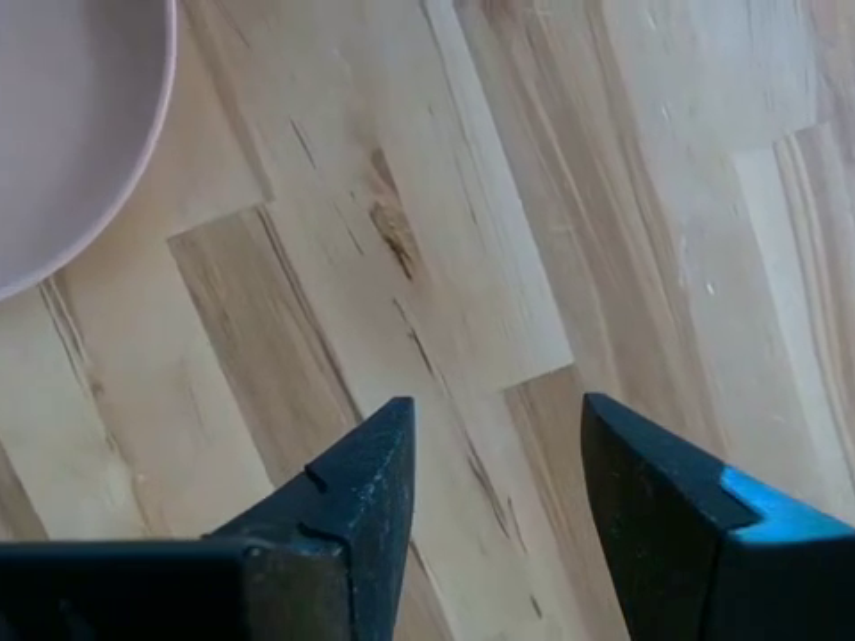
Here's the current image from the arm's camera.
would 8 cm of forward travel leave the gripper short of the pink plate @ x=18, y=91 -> Yep
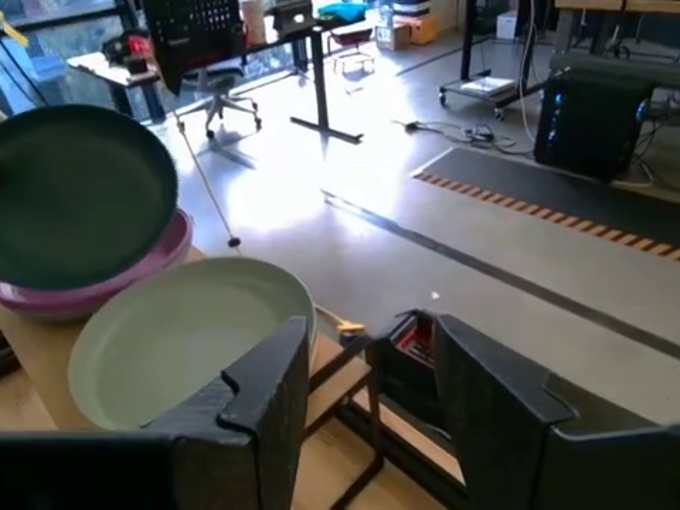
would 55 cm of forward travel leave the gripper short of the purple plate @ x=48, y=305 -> Nope
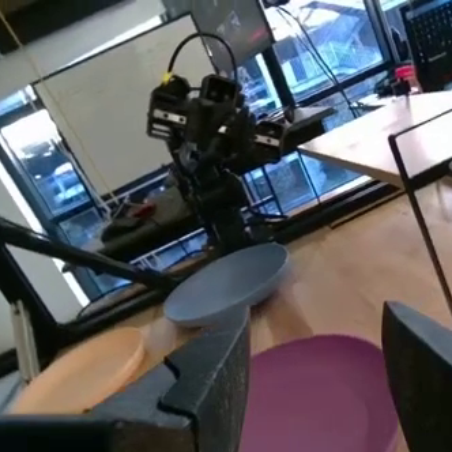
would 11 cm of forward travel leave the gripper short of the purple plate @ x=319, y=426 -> Yep
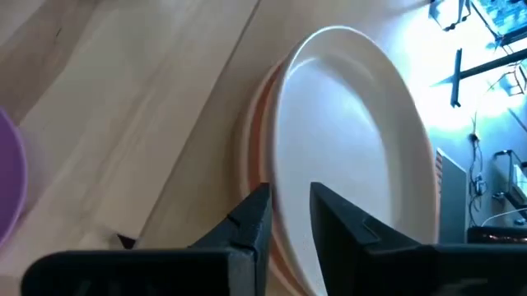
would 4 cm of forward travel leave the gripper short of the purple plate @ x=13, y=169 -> Yep
